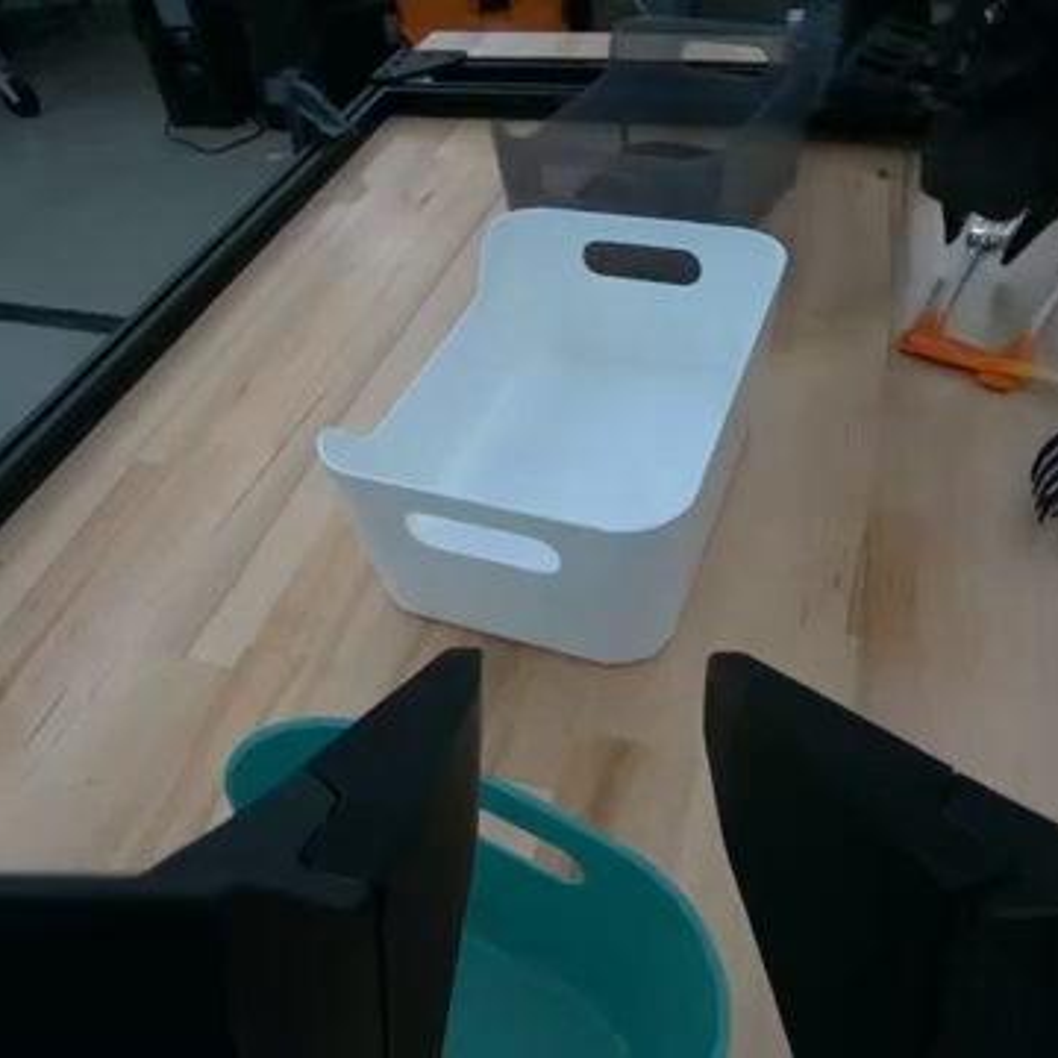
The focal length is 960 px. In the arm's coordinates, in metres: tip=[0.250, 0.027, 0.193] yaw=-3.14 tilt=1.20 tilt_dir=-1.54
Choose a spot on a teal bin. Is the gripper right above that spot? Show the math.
Teal bin: pixel (589, 974)
Where the gripper would land: below the picture
Gap right in the picture ≈ -0.004 m
Gap up in the picture ≈ 0.048 m
Picture right, in the arm's axes = (cos(yaw), sin(yaw)) = (cos(-3.14), sin(-3.14)) = (-1.000, -0.002)
Picture up, in the arm's axes = (-sin(yaw), cos(yaw)) = (0.002, -1.000)
Move = gap right · picture right + gap up · picture up = -0.004 · (-1.000, -0.002) + 0.048 · (0.002, -1.000) = (0.004, -0.048) m
New position = tip + move = (0.250, 0.027) + (0.004, -0.048) = (0.254, -0.021) m
Distance to move = √(0.004² + (-0.048)²) = 0.048 m
Lined up (within 0.02 m)? 0.048 ≥ 0.02, so no
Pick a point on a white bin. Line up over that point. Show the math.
White bin: pixel (536, 474)
Where the gripper would land: below the picture
Gap right in the picture ≈ -0.017 m
Gap up in the picture ≈ 0.277 m
Picture right, in the arm's axes = (cos(yaw), sin(yaw)) = (cos(-3.14), sin(-3.14)) = (-1.000, -0.002)
Picture up, in the arm's axes = (-sin(yaw), cos(yaw)) = (0.002, -1.000)
Move = gap right · picture right + gap up · picture up = -0.017 · (-1.000, -0.002) + 0.277 · (0.002, -1.000) = (0.018, -0.277) m
New position = tip + move = (0.250, 0.027) + (0.018, -0.277) = (0.268, -0.250) m
Distance to move = √(0.018² + (-0.277)²) = 0.278 m
Lined up already (within 0.02 m)? 0.278 ≥ 0.02, so no
